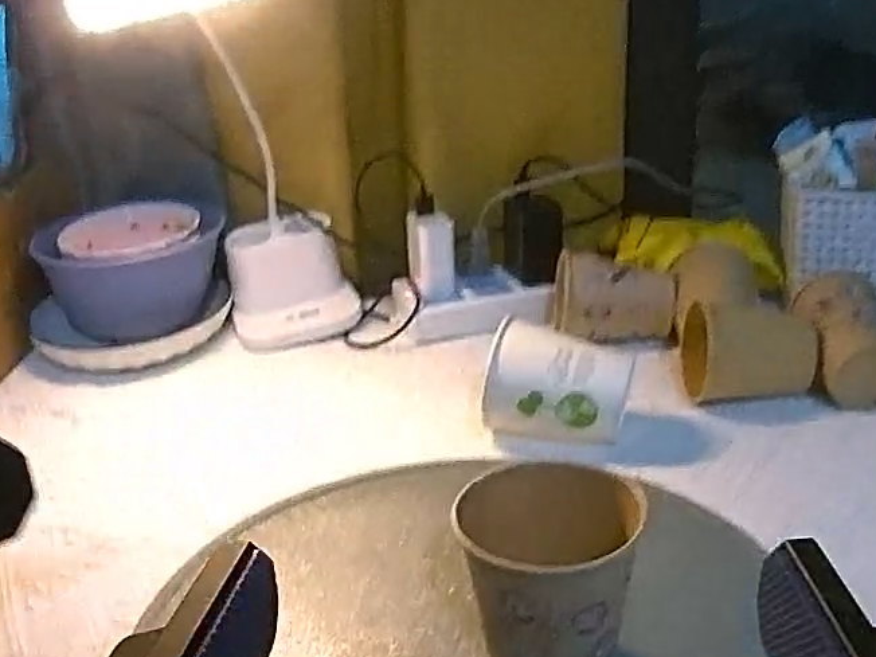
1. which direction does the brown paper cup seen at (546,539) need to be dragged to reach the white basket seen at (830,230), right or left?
Right.
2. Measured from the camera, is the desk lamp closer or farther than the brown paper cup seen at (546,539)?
Farther.
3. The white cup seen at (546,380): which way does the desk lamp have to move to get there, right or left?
Right.
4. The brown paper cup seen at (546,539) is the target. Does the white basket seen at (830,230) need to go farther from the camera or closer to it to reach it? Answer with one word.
Closer.
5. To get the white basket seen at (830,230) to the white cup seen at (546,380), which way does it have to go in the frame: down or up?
Down.
